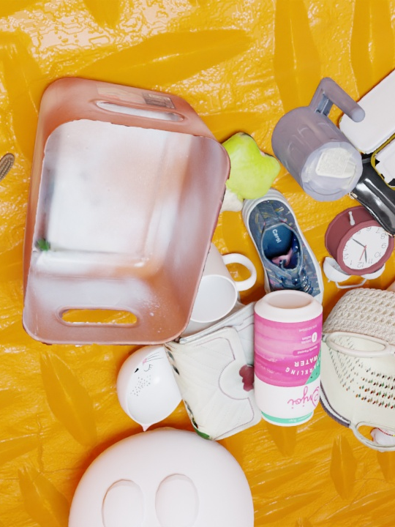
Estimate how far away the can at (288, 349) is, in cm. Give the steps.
Edge pixels: (288, 289), (288, 426)
Real size ≈ 18.1 cm
Apparent size = 426 - 289 = 137 px
Focal length ≈ 670 px
Distance = focal length · real size / apparent size = 670 · 18.1 / 137 = 88.5 cm
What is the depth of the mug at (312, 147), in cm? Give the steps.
Edge pixels: (286, 113), (355, 187)
Real size ≈ 12.2 cm
Apparent size = √((355 - 286)² + (187 - 113)²) = 101 px
Distance = focal length · real size / apparent size = 670 · 12.2 / 101 = 80.9 cm
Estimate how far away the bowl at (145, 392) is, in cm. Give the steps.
Edge pixels: (134, 351), (160, 421)
Real size ≈ 10.5 cm
Apparent size = √((160 - 134)² + (421 - 351)²) = 75 px
Distance = focal length · real size / apparent size = 670 · 10.5 / 75 = 93.8 cm
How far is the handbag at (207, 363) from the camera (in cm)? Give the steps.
Edge pixels: (237, 304), (237, 432)
Real size ≈ 18.1 cm
Apparent size = 432 - 304 = 128 px
Distance = focal length · real size / apparent size = 670 · 18.1 / 128 = 94.7 cm
